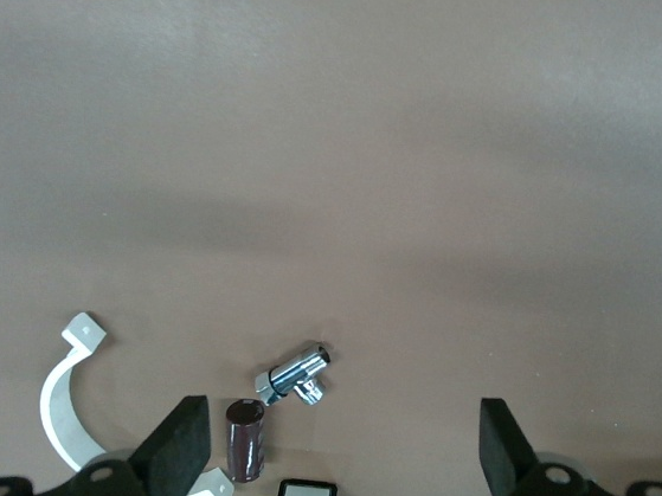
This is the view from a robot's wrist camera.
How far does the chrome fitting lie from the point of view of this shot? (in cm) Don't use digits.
Thirty-four centimetres.
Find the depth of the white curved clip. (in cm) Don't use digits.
Thirty-seven centimetres.
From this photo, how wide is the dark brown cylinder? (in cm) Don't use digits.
Three centimetres.
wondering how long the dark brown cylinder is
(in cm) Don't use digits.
Seven centimetres.
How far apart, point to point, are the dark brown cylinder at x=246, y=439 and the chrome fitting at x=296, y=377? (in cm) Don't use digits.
Seven centimetres.
